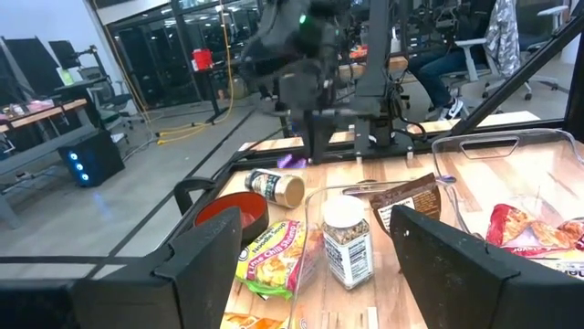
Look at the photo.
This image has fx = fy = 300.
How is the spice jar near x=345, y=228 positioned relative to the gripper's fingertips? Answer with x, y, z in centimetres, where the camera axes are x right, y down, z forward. (4.6, 4.6, 21.0)
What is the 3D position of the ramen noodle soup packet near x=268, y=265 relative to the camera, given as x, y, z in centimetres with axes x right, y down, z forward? (-3.1, 12.2, 36.8)
